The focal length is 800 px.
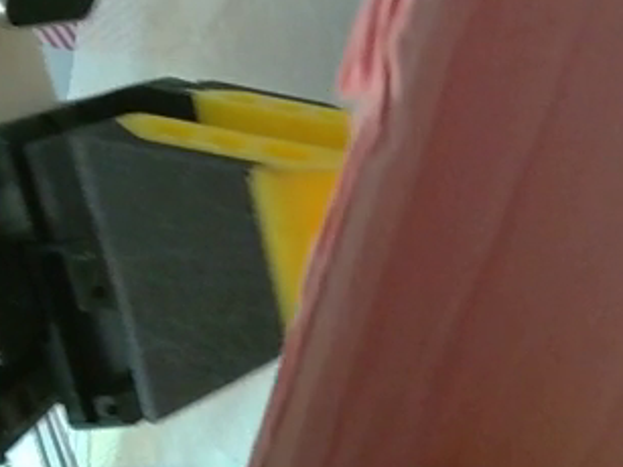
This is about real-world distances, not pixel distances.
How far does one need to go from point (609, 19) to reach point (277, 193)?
0.076 metres

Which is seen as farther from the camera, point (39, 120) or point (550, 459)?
point (39, 120)

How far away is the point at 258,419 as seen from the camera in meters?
0.315

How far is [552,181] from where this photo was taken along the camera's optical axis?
0.080 m

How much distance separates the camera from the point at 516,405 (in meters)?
0.088

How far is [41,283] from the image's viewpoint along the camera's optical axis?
16.0cm

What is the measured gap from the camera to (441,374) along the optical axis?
86 mm

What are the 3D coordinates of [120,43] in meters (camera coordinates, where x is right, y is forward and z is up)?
(-0.124, 0.510, 0.123)

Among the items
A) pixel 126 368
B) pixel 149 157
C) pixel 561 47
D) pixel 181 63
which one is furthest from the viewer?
pixel 181 63

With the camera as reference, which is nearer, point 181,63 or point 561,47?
point 561,47

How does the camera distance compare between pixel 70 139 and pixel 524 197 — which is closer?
pixel 524 197

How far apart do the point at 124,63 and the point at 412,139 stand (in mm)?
452

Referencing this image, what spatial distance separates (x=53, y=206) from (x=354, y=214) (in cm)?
9.3

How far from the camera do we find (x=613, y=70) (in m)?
0.076

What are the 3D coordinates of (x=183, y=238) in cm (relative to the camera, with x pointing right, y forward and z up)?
(-2.4, 14.7, -0.1)

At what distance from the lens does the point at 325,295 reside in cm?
8.2

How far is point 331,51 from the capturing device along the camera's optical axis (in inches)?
11.15

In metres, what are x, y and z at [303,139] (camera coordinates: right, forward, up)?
(-0.002, 0.187, 0.022)

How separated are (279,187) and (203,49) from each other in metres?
0.263

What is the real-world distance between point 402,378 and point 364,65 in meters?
0.033

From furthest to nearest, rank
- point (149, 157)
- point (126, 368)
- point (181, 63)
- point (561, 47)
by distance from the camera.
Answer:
point (181, 63) → point (126, 368) → point (149, 157) → point (561, 47)

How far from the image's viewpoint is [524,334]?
0.086m

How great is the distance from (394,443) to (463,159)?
3.3 centimetres
